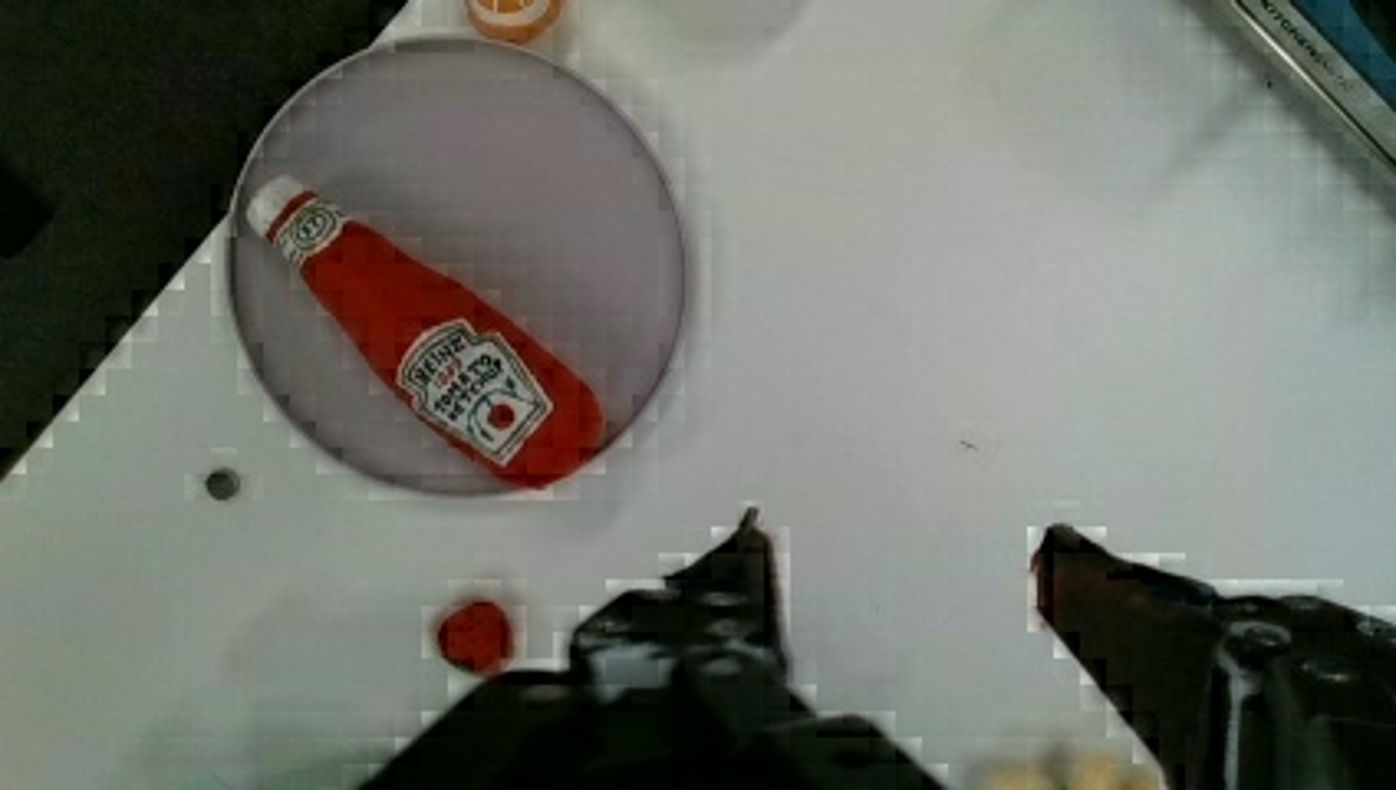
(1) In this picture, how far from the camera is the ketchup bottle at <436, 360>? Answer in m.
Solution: Close to 0.509 metres.
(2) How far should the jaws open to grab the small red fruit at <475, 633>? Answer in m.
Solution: Just about 0.042 metres.
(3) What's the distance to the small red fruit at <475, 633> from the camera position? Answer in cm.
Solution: I'd estimate 56.6 centimetres.
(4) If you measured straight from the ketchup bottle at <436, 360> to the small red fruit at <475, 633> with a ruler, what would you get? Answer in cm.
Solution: Close to 16.1 centimetres.
